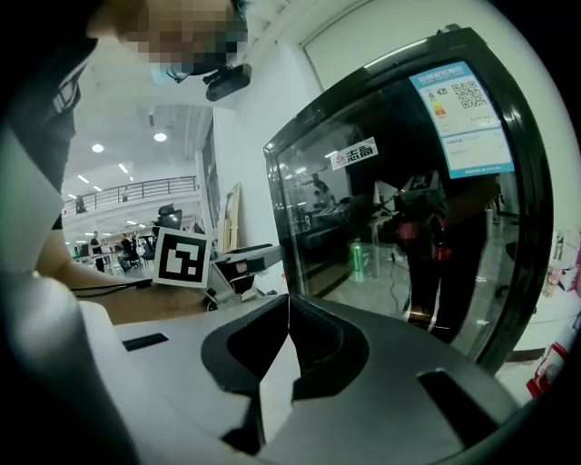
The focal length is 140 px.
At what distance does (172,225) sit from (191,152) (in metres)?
5.577

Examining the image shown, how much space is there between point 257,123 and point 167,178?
640.1 cm

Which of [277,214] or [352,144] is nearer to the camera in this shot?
[352,144]

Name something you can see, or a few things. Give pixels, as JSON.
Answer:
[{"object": "label", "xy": [461, 117]}]

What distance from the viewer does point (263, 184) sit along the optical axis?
51.61 inches

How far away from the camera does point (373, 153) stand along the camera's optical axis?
5.01 inches

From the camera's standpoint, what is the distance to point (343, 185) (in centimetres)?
16.6

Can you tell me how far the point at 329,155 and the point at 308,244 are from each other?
15.0cm

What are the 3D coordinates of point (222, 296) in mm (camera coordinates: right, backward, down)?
(-91, -160, 90)

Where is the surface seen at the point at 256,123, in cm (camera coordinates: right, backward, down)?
(-37.4, -123.1, -113.3)

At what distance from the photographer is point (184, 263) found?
0.134 m

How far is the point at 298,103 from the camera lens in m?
0.797

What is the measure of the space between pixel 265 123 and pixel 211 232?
4964mm

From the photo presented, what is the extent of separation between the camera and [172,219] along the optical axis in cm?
175.9

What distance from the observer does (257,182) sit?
139.4 cm

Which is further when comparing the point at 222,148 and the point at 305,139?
the point at 222,148

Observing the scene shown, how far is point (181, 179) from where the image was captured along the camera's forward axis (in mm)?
5215

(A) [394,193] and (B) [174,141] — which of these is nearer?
(A) [394,193]
